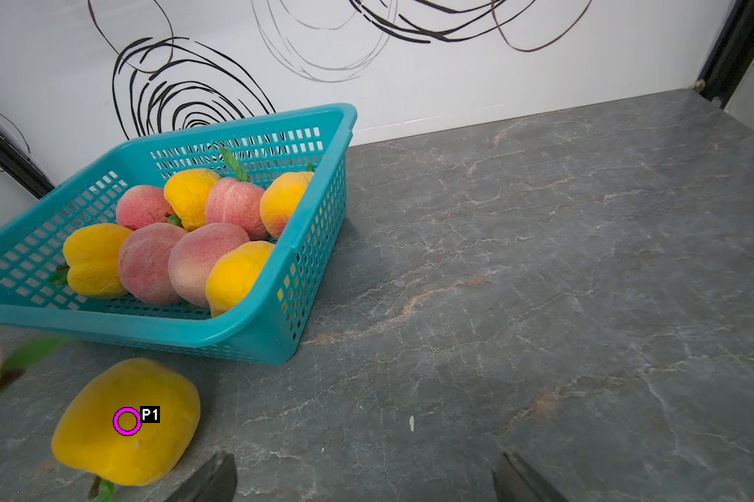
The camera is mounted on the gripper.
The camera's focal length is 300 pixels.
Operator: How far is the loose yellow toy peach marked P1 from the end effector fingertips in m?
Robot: around 0.175 m
